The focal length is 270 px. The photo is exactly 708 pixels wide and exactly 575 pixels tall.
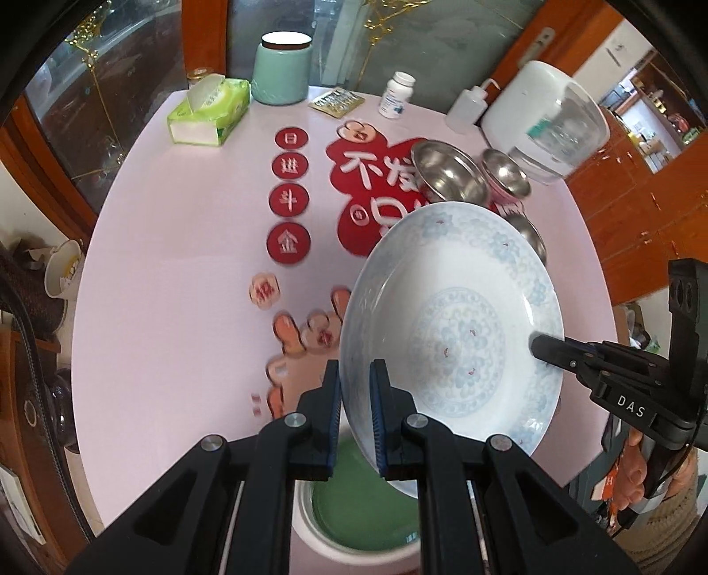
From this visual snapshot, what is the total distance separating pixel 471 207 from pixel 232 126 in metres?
0.412

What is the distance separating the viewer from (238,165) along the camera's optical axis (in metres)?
0.344

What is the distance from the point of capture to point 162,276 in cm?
27.2

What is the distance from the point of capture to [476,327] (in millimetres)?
166

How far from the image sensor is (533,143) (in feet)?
1.369

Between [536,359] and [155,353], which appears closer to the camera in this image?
[536,359]

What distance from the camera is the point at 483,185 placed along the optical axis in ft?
1.312

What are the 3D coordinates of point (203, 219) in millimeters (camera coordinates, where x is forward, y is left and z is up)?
(307, 194, 105)

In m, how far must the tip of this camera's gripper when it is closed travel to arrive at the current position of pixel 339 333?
0.180

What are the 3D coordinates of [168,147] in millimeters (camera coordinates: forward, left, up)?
(324, 307, 255)

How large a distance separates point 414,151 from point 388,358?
14.10 inches

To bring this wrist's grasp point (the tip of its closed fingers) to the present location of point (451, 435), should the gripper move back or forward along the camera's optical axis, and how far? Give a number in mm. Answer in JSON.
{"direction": "back", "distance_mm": 60}

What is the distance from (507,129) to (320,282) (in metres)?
0.546

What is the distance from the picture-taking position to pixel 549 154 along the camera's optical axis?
17.07 inches

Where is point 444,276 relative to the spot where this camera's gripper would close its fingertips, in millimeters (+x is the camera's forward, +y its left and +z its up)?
(28, -56, 49)

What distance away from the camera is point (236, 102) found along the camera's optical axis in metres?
0.326

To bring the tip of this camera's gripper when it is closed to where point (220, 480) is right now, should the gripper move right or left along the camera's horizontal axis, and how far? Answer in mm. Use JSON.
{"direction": "left", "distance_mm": 36}

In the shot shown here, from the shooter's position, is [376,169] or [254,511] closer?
[254,511]

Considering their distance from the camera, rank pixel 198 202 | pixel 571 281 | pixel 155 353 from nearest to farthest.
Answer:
1. pixel 155 353
2. pixel 198 202
3. pixel 571 281

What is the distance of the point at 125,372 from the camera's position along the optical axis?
22.7cm

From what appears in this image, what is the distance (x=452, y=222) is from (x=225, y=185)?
0.317m

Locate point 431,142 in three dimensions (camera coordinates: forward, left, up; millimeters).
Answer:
(391, -134, 266)

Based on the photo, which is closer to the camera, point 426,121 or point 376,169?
point 376,169

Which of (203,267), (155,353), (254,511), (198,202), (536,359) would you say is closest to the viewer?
(254,511)

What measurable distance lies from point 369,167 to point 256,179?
0.585 feet

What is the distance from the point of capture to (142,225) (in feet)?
0.921

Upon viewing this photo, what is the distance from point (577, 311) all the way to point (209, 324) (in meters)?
0.685
